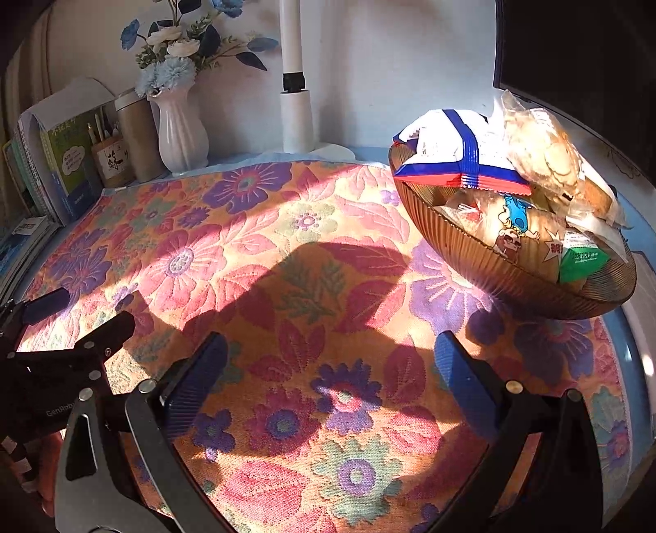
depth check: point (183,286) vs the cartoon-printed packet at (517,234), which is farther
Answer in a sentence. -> Between the cartoon-printed packet at (517,234) and point (183,286), the one that lies farther from the camera is point (183,286).
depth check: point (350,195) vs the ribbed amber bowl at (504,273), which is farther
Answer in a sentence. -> Between the ribbed amber bowl at (504,273) and point (350,195), the one that lies farther from the camera is point (350,195).
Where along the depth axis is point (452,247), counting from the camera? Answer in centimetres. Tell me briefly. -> Point (452,247) has a depth from the camera of 13.2 cm.
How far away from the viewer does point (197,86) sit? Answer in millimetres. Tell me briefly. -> From the lens, point (197,86) is about 342 mm away.
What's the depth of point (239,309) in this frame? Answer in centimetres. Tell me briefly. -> The camera sees point (239,309) at a depth of 17.5 cm.
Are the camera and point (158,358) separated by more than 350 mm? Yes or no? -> No.
